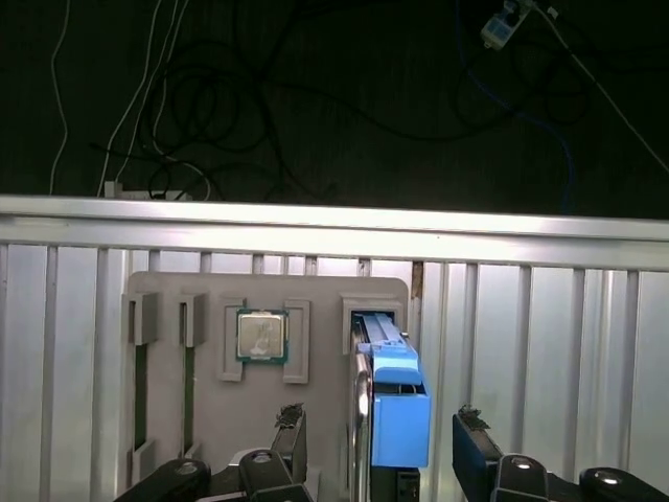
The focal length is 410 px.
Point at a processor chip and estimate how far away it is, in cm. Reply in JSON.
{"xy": [261, 328], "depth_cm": 29.1}
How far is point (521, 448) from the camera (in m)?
0.31
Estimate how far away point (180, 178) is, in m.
1.16
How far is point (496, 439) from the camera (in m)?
0.31
